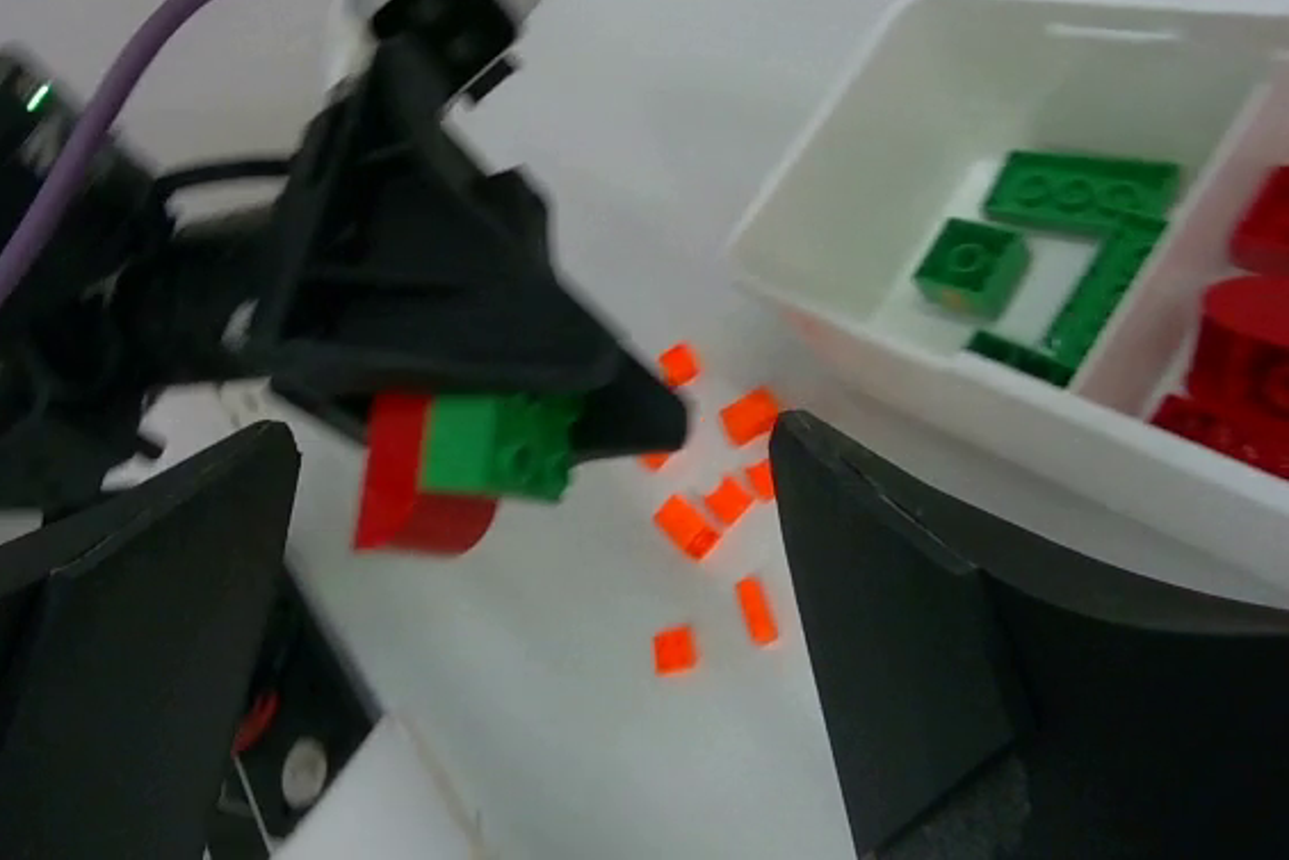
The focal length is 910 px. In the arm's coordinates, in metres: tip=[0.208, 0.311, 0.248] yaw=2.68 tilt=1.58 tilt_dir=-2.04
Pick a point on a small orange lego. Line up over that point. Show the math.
Small orange lego: pixel (678, 518)
Spot straight below the gripper: (928, 753)
Offset right in the picture ≈ -0.074 m
Offset up in the picture ≈ 0.101 m
Picture right, in the arm's axes = (cos(yaw), sin(yaw)) = (cos(2.68), sin(2.68)) = (-0.895, 0.445)
Picture up, in the arm's axes = (-sin(yaw), cos(yaw)) = (-0.445, -0.895)
Move = offset right * picture right + offset up * picture up = -0.074 * (-0.895, 0.445) + 0.101 * (-0.445, -0.895) = (0.021, -0.123) m
New position = tip + move = (0.208, 0.311) + (0.021, -0.123) = (0.229, 0.188) m
Length of the move = sqrt(0.021^2 + (-0.123)^2) = 0.125 m
Lined up before the move (within 0.02 m)? 0.125 >= 0.02, so no
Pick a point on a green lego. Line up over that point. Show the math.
Green lego: pixel (973, 268)
Spot straight below the gripper: (928, 753)
Offset right in the picture ≈ 0.070 m
Offset up in the picture ≈ 0.156 m
Picture right, in the arm's axes = (cos(yaw), sin(yaw)) = (cos(2.68), sin(2.68)) = (-0.895, 0.445)
Picture up, in the arm's axes = (-sin(yaw), cos(yaw)) = (-0.445, -0.895)
Move = offset right * picture right + offset up * picture up = 0.070 * (-0.895, 0.445) + 0.156 * (-0.445, -0.895) = (-0.132, -0.108) m
New position = tip + move = (0.208, 0.311) + (-0.132, -0.108) = (0.076, 0.203) m
Length of the move = sqrt((-0.132)^2 + (-0.108)^2) = 0.171 m
Lined up before the move (within 0.02 m)? 0.171 >= 0.02, so no
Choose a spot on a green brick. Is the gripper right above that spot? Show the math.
Green brick: pixel (484, 443)
Spot straight below the gripper: (928, 753)
Offset right in the picture ≈ -0.034 m
Offset up in the picture ≈ 0.026 m
Picture right, in the arm's axes = (cos(yaw), sin(yaw)) = (cos(2.68), sin(2.68)) = (-0.895, 0.445)
Picture up, in the arm's axes = (-sin(yaw), cos(yaw)) = (-0.445, -0.895)
Move = offset right * picture right + offset up * picture up = -0.034 * (-0.895, 0.445) + 0.026 * (-0.445, -0.895) = (0.019, -0.038) m
New position = tip + move = (0.208, 0.311) + (0.019, -0.038) = (0.227, 0.273) m
Length of the move = sqrt(0.019^2 + (-0.038)^2) = 0.042 m
Lined up (within 0.02 m)? 0.042 >= 0.02, so no
